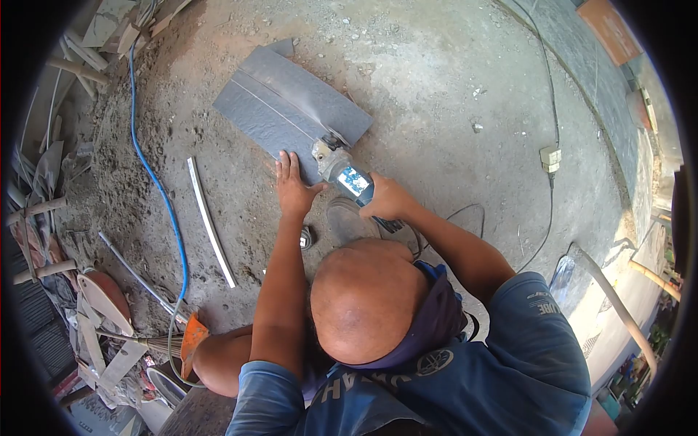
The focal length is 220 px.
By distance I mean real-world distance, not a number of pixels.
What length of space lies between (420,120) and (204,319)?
1111mm

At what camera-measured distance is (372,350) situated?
17.3 cm

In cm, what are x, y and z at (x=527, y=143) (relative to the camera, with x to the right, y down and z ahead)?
(56.5, -24.8, 50.4)

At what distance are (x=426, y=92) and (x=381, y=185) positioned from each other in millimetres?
328

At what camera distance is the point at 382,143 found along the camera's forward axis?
0.570 m

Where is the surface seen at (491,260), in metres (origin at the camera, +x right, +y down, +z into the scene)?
(0.225, 0.060, 0.297)

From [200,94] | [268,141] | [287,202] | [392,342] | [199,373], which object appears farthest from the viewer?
[200,94]

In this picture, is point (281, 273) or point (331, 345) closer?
point (331, 345)

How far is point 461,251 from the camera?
1.041ft

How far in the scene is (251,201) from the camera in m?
0.641

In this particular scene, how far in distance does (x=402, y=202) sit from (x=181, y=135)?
0.797m

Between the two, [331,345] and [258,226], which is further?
[258,226]

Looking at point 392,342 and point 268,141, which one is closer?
point 392,342

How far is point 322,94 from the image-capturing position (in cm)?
46.9

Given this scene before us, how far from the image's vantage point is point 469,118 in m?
0.518

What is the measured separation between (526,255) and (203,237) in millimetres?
1176

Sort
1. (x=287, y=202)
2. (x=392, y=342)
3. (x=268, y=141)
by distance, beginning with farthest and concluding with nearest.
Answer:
(x=268, y=141) > (x=287, y=202) > (x=392, y=342)

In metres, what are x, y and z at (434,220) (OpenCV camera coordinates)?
(0.146, -0.002, 0.365)

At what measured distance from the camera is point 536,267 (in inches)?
24.22

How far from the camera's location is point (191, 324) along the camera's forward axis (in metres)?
0.660

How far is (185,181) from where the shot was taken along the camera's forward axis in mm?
657

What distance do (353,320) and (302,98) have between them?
1.628 ft

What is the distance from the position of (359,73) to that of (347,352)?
61.9 cm
